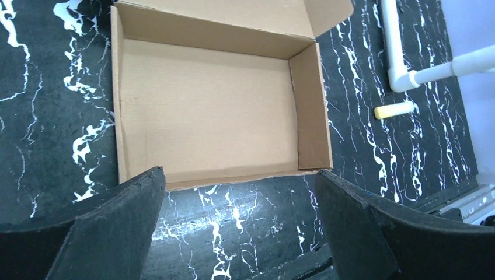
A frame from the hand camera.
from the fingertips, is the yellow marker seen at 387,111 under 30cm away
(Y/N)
N
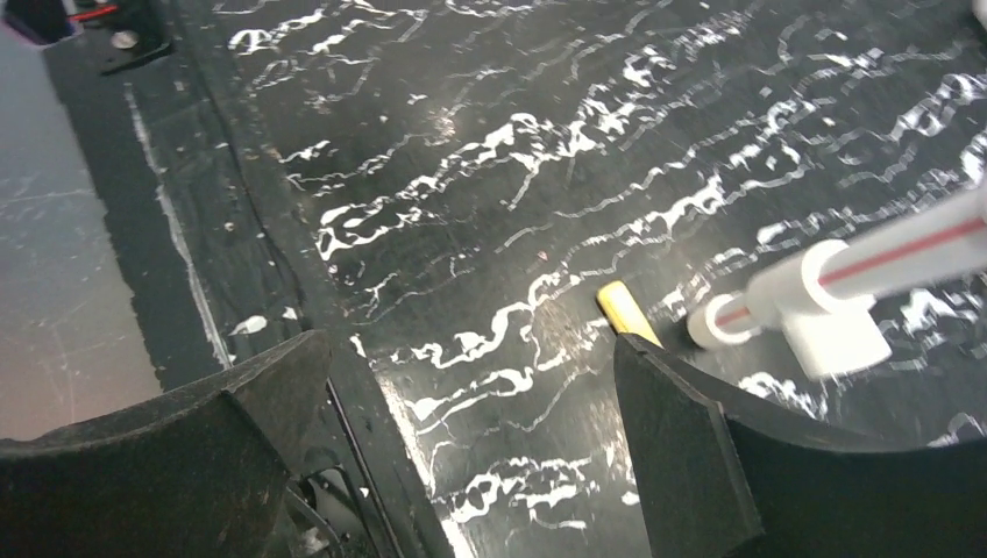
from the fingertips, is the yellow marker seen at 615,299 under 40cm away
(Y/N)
Y
